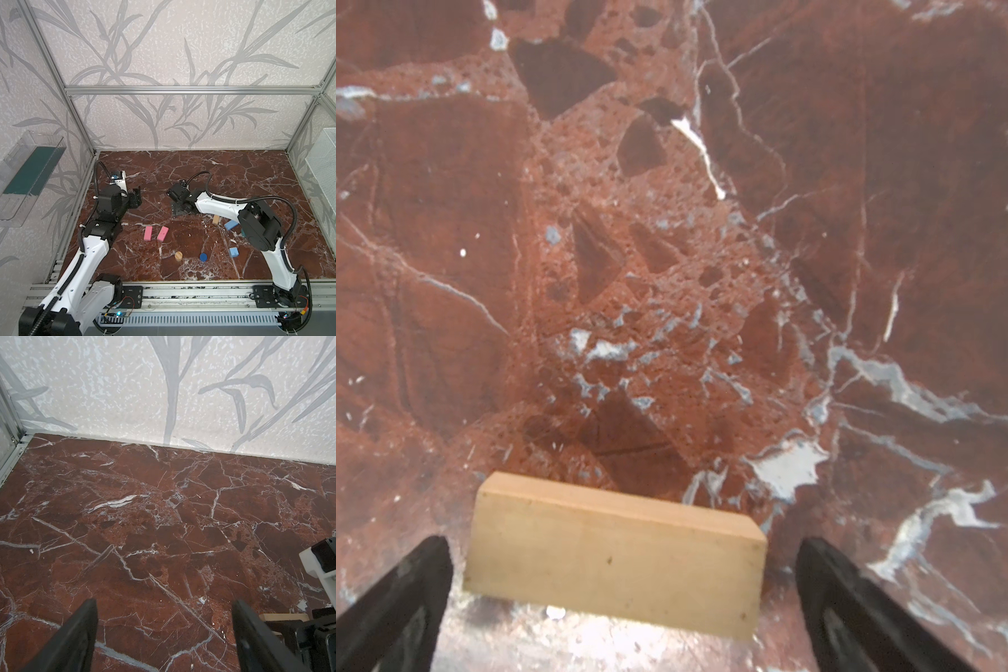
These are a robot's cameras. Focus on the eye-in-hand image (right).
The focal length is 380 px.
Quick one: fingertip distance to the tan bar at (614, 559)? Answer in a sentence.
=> The tan bar at (614, 559) sits 0.2 centimeters from the gripper's fingertips.
